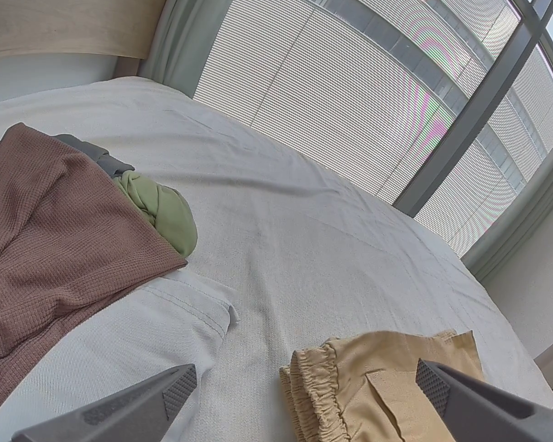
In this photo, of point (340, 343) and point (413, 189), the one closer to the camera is point (340, 343).
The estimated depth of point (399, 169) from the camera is 1.28 m.
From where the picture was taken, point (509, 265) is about 1.33 m away.
